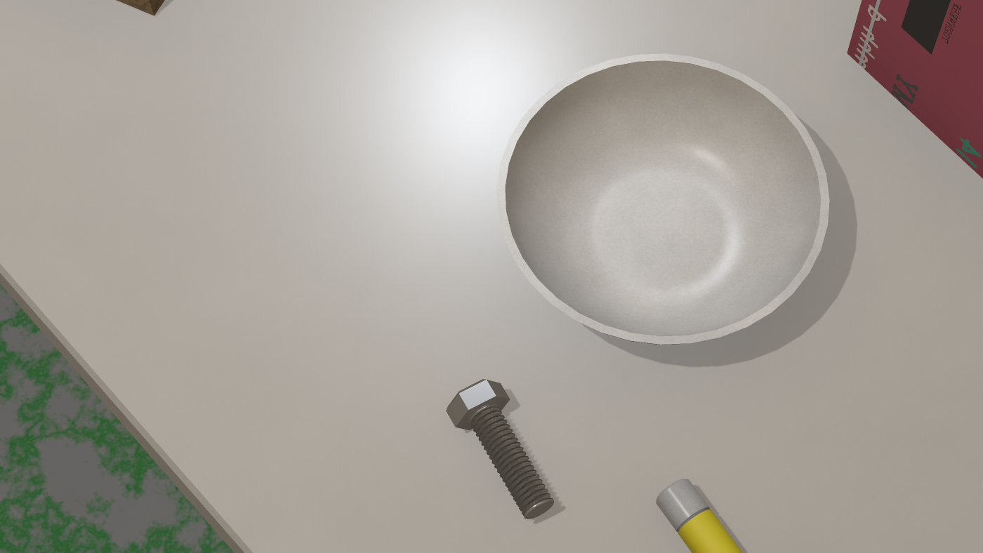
Please compute the straight-line distance between the bolt near <500, 443> and the bowl near <663, 198>.
Answer: 4.6 in
What distance separates pixel <31, 159> from pixel <740, 541>?
Answer: 11.8 in
Let me check the distance from pixel <727, 483> to pixel <652, 338>.
Answer: 2.3 in
If I'm looking through this camera, how far away is the bowl near <663, 198>?
Answer: 27.2 in
Range to pixel <652, 338>?
Answer: 25.0 in
Please determine how far apart pixel <725, 304> and pixel <750, 107> are.
Answer: 3.0 in
